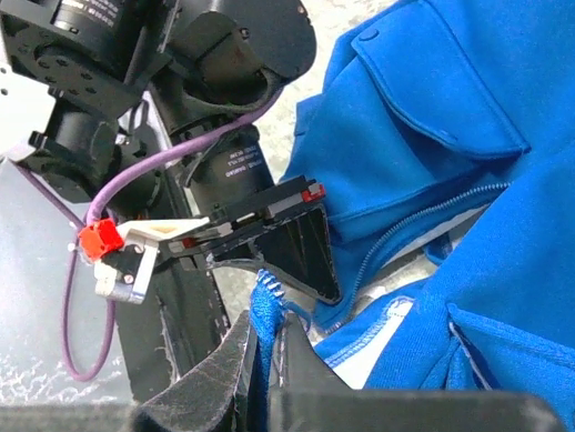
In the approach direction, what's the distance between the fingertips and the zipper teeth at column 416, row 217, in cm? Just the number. 16.0
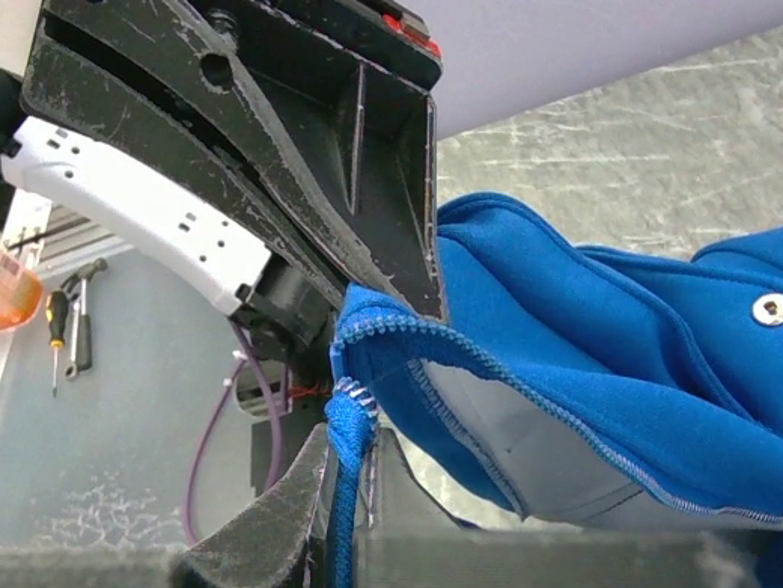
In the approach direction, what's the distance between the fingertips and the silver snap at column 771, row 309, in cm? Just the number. 9.4
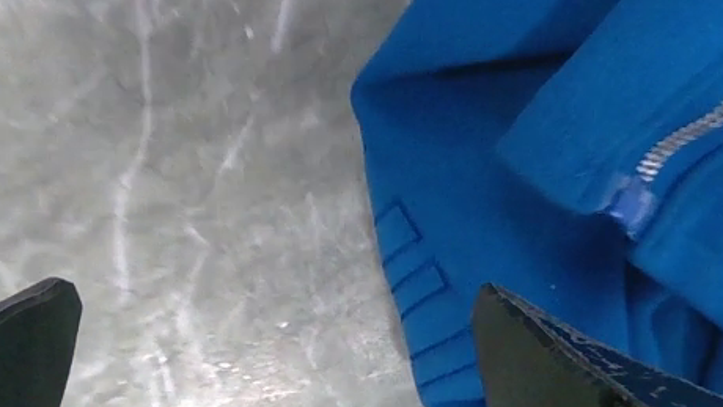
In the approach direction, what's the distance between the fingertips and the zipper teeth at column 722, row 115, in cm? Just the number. 4.6
